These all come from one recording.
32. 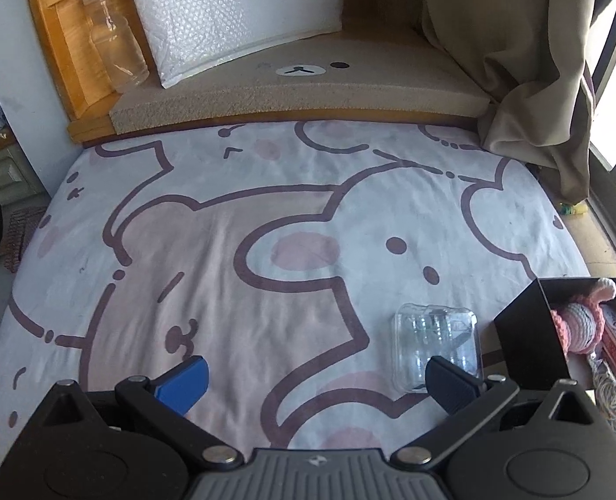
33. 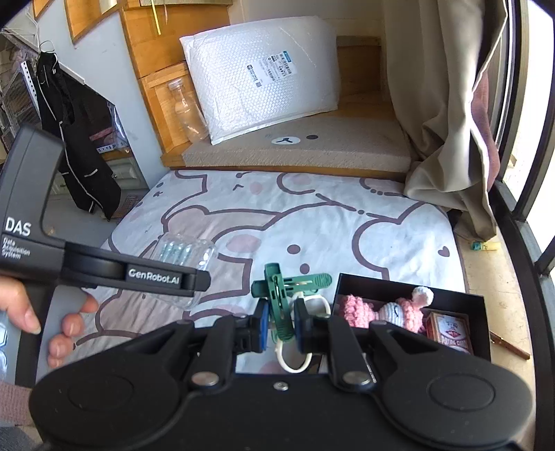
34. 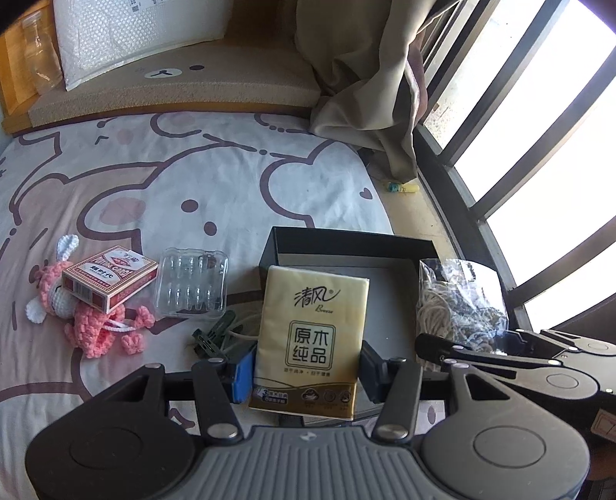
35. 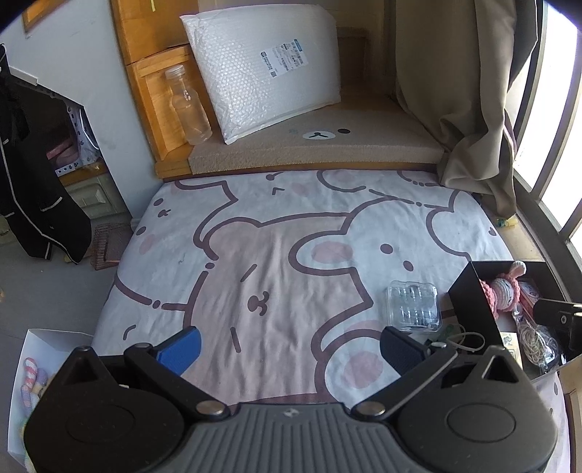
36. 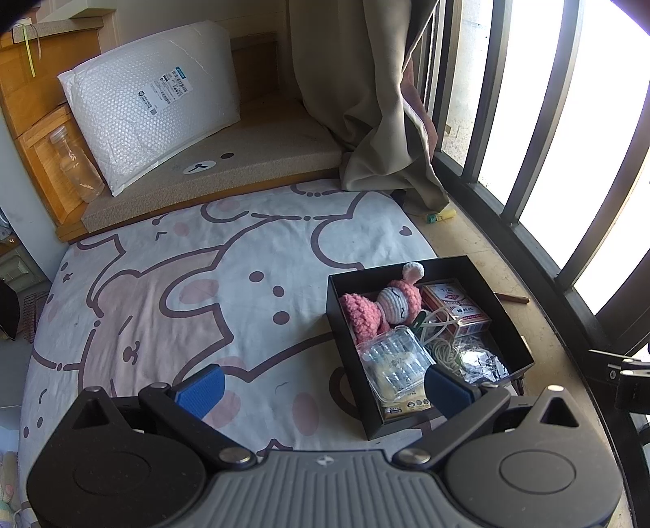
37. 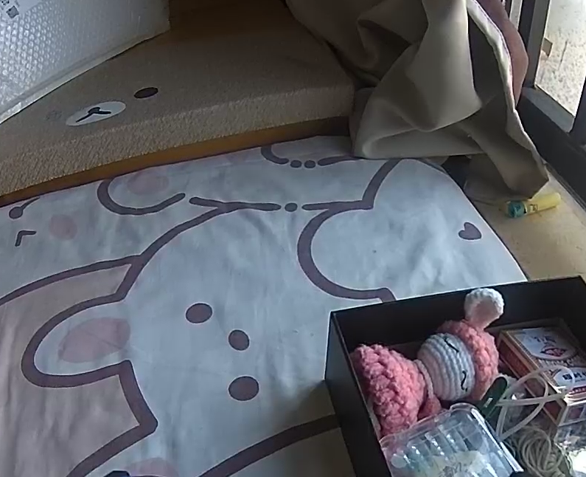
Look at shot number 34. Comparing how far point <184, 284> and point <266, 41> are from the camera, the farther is point <266, 41>.
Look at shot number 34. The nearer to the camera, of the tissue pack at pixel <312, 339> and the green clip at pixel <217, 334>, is the tissue pack.
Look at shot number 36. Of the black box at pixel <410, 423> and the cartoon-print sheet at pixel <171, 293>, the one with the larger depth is the cartoon-print sheet.
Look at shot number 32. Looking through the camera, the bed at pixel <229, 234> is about twelve inches away.
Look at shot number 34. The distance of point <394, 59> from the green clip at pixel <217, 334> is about seventeen inches.
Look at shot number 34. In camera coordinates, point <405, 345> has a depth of thirteen inches.
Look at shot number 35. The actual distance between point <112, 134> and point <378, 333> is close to twenty-five inches.
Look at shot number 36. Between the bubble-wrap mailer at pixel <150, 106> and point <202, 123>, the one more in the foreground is the bubble-wrap mailer at pixel <150, 106>.
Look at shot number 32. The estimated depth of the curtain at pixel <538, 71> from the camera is fourteen inches.
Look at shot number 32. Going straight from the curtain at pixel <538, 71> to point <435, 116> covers eight inches.
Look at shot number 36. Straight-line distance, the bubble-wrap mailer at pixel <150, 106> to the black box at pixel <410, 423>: twenty-eight inches.
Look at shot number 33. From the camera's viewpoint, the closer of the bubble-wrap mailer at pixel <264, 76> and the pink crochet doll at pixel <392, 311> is the pink crochet doll.
